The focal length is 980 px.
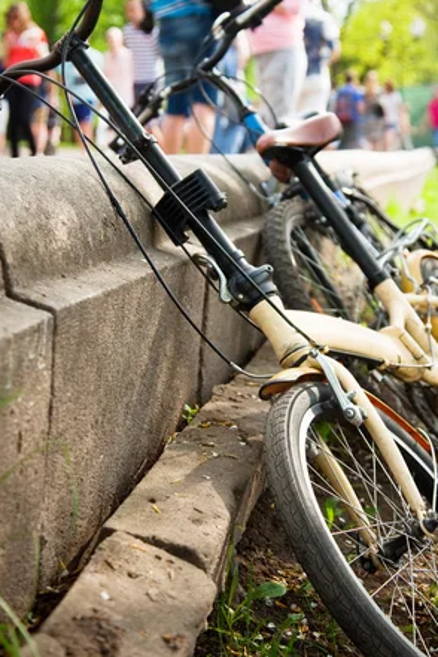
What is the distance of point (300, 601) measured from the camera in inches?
98.1

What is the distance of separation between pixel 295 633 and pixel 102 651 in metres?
0.75

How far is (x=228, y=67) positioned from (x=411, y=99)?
2875 cm

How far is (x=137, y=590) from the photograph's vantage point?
1796 mm

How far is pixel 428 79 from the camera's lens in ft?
188

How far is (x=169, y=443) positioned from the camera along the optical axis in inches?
103

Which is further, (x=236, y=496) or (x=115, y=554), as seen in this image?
(x=236, y=496)

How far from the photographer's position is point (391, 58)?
84.9ft

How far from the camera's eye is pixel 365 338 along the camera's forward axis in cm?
284

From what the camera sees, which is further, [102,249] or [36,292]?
[102,249]

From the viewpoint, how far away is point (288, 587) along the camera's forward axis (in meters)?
2.53

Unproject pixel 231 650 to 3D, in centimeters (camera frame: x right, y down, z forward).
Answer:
(3, 70, 215)

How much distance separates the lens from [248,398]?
3.06m

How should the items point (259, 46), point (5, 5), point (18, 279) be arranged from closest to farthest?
point (18, 279) < point (259, 46) < point (5, 5)

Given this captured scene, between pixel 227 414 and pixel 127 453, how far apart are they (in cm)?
57

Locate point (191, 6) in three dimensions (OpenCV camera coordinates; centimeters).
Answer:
(-14, -167, 500)

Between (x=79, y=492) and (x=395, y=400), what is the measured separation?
6.39 feet

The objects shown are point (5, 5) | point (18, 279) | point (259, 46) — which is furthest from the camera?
point (5, 5)

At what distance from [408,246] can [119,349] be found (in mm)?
2327

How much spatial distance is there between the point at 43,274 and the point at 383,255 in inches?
75.9

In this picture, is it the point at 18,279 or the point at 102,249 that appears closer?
the point at 18,279

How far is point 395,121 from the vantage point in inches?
715

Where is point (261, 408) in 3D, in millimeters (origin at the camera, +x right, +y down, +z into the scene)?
(128, 242, 2951)
